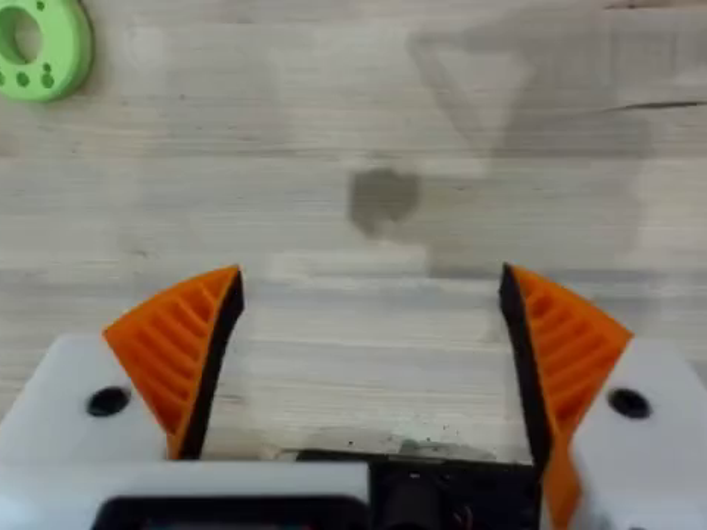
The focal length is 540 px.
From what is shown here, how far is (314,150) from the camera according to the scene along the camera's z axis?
38.9cm

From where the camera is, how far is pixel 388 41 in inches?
14.19

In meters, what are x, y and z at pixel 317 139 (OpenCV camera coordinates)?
(-0.026, -0.090, 0.386)

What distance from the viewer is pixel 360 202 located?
394mm

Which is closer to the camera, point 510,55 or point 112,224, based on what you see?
point 510,55

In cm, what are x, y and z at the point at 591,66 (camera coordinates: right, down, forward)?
(15.5, -12.9, 34.6)

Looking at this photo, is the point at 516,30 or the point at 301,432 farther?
the point at 301,432

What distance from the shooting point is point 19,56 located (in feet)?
1.29

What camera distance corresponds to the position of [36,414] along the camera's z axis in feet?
0.37

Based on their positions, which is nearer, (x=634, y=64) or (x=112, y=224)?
(x=634, y=64)

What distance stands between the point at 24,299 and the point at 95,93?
0.19 meters

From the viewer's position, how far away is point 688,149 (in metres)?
0.35

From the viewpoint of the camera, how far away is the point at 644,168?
35.9 centimetres

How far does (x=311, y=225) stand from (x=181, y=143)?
0.374 ft

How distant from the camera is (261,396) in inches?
17.87

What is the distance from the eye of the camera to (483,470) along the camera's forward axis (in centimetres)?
41.8

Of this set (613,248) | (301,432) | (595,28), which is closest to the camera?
(595,28)

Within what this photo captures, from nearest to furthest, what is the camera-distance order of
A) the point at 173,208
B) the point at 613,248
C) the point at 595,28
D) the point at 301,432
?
the point at 595,28 < the point at 613,248 < the point at 173,208 < the point at 301,432

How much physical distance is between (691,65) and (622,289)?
15.4cm

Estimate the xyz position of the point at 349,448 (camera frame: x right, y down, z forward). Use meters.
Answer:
(-0.003, 0.154, 0.456)

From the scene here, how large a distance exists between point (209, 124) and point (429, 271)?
0.19 m

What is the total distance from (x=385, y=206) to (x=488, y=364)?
0.479ft

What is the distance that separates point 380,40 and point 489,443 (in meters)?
0.32
